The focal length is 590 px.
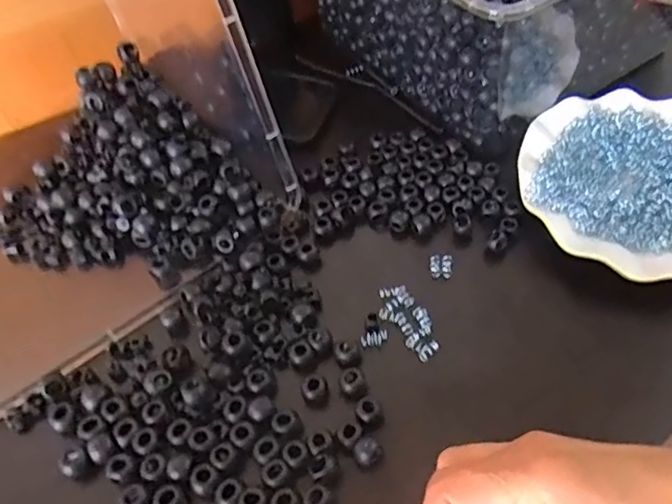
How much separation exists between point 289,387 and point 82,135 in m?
0.241

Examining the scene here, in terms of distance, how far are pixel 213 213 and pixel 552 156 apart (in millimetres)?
249

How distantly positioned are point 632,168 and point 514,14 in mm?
165

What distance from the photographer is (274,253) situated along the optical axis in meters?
0.418

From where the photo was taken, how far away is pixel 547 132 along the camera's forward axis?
440mm

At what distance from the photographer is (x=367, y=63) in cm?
54.0

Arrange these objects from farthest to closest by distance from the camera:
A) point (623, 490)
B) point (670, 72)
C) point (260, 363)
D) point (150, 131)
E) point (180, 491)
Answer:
1. point (670, 72)
2. point (150, 131)
3. point (260, 363)
4. point (180, 491)
5. point (623, 490)

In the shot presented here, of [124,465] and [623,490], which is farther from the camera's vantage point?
[124,465]

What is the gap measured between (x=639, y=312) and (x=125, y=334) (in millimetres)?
339

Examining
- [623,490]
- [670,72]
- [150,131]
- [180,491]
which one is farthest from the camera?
[670,72]

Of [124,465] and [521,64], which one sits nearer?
[124,465]

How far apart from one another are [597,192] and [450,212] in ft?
0.353

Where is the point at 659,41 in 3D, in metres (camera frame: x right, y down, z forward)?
(0.301, -0.197, 0.501)

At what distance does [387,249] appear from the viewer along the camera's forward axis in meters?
0.432

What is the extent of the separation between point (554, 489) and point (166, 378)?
23.9cm

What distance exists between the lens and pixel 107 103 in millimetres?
454

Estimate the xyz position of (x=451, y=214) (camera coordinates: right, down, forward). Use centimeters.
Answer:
(8.6, -2.8, 42.4)

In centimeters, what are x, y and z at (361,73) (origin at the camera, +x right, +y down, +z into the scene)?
(2.7, -16.3, 54.3)

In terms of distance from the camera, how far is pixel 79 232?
1.453ft

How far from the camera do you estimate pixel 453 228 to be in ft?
1.385

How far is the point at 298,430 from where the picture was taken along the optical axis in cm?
35.3

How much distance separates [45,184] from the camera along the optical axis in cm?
46.0
